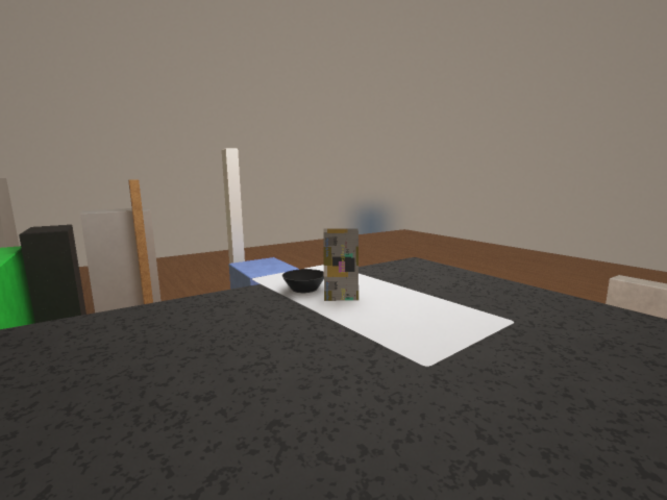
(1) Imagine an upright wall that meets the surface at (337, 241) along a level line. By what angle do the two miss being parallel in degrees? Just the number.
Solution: 13
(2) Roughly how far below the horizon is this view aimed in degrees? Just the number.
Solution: 12
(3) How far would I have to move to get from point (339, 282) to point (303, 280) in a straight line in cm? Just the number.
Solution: 7
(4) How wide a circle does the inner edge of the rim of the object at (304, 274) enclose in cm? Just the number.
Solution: 9
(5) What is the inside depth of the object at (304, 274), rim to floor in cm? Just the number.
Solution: 3
